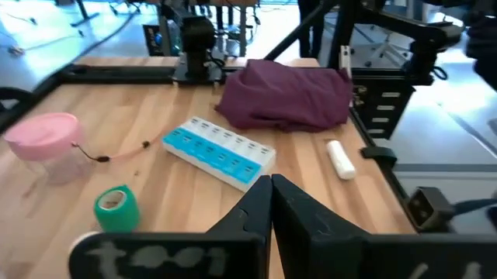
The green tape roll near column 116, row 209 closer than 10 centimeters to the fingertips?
No
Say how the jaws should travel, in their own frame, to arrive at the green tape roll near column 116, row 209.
17.5 centimeters to the left, 12.8 centimeters down, 16.3 centimeters forward
